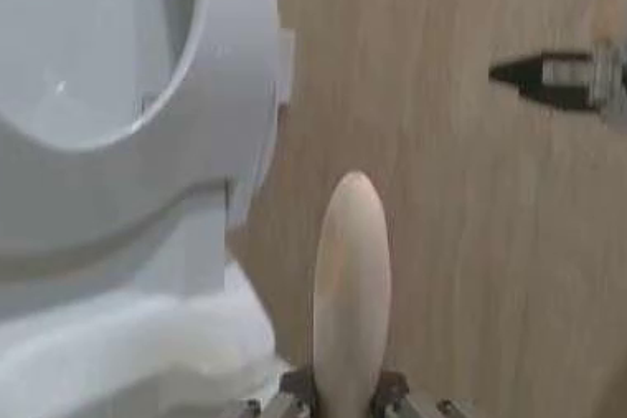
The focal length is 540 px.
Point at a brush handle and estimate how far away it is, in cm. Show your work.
Position in the image: (352, 294)
Opposite edges: (312, 308), (390, 308)
Size in pixels = 390 - 312 = 78 px
True size ~ 2.5 cm
Distance = focal length * true size / size in pixels = 540 * 2.5 / 78 = 17.3 cm
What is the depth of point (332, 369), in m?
0.175
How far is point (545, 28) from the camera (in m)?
0.665
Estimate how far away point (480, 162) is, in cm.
72.4
